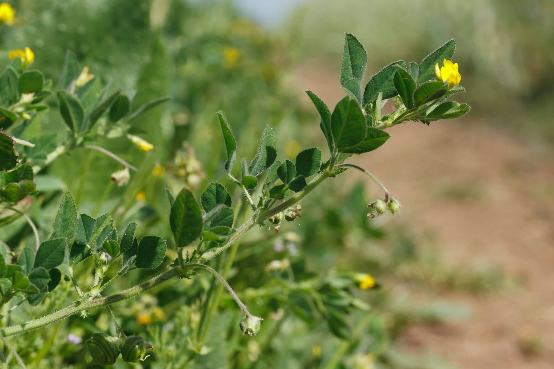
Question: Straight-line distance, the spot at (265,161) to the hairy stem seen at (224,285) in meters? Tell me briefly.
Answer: Looks like 0.036 m.

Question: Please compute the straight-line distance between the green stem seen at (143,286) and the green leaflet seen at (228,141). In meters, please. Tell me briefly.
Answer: Looks like 0.044 m.

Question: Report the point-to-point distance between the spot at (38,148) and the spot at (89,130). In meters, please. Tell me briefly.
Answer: About 0.017 m.

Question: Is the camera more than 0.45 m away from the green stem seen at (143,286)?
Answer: No.

